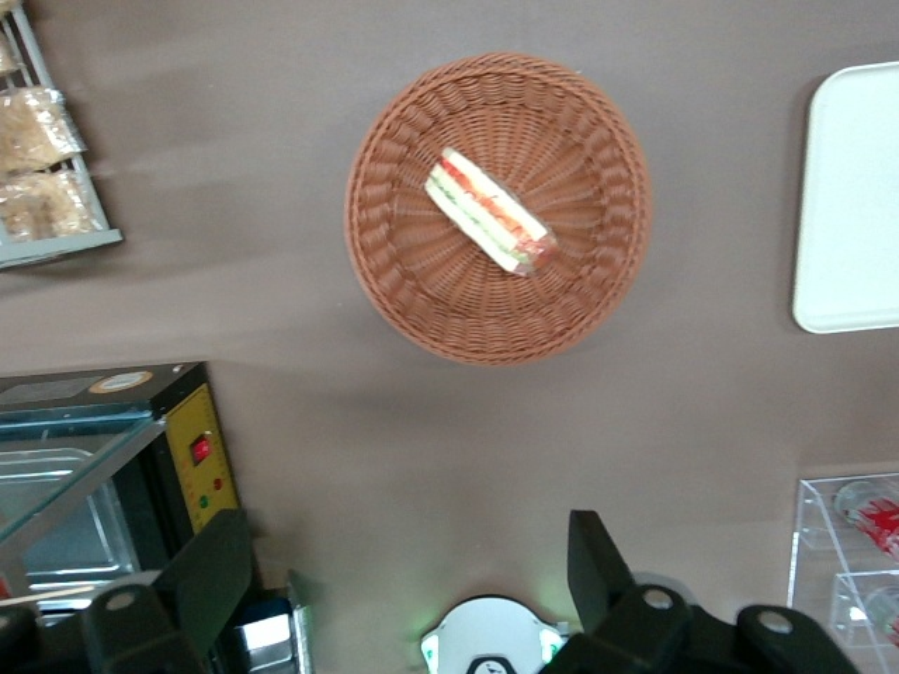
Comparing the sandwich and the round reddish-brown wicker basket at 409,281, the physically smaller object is the sandwich.
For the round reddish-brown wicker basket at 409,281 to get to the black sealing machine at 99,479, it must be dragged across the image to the left.
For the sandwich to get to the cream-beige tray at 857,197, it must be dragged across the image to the right.
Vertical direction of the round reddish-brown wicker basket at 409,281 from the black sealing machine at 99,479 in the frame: up
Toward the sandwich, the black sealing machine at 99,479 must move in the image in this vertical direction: up.
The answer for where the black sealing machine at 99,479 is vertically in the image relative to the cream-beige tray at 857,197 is down.
